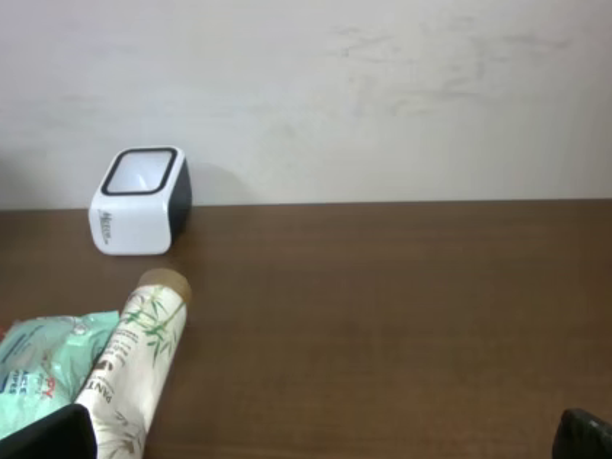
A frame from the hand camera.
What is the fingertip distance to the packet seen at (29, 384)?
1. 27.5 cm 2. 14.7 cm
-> 1
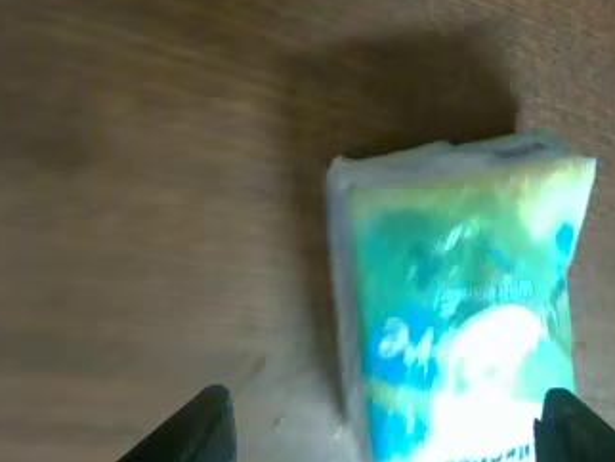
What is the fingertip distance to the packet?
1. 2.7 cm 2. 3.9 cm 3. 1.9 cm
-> 2
